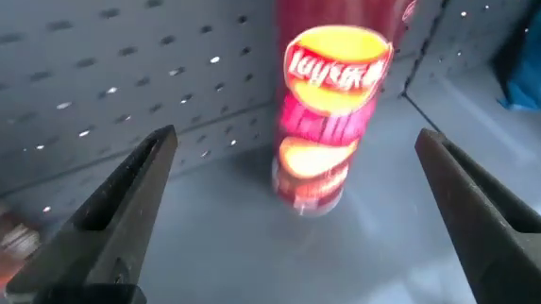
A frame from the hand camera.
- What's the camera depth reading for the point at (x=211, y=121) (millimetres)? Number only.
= 257
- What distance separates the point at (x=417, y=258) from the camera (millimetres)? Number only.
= 267
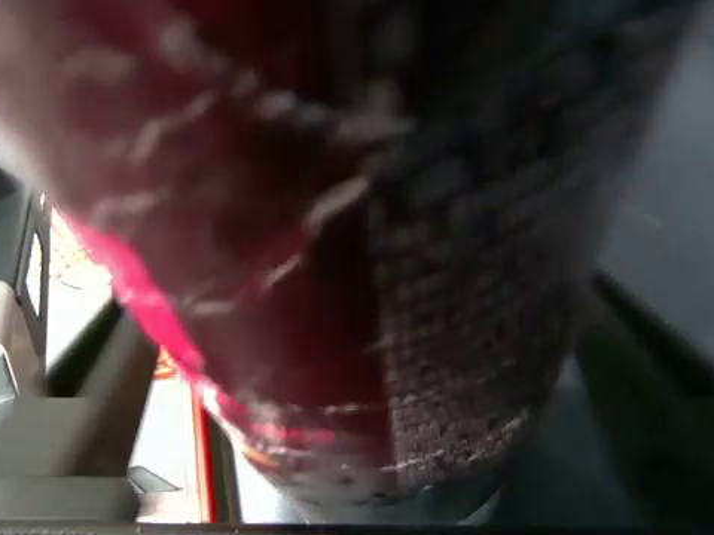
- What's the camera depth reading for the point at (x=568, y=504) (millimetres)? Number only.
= 156
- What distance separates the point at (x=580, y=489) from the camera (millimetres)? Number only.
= 158
